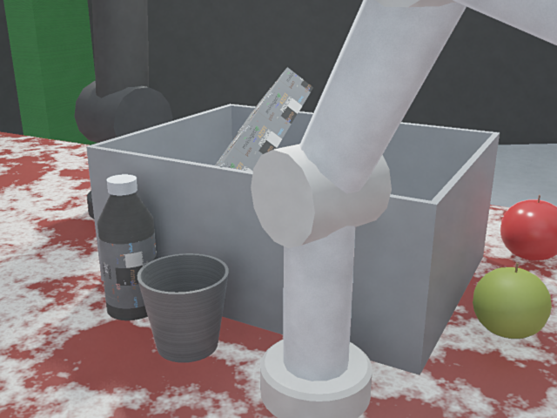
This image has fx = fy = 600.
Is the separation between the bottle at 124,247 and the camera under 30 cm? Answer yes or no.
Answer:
no
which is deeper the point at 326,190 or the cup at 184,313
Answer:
the cup at 184,313
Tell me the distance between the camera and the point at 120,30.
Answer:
84.4 cm
